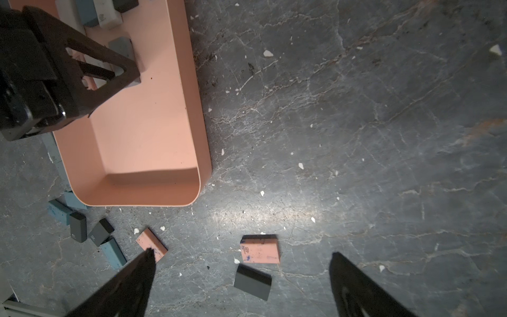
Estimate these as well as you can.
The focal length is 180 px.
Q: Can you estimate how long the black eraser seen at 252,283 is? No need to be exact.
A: 0.05 m
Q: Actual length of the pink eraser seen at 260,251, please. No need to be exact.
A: 0.05 m
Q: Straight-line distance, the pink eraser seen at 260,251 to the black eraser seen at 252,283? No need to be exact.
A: 0.05 m
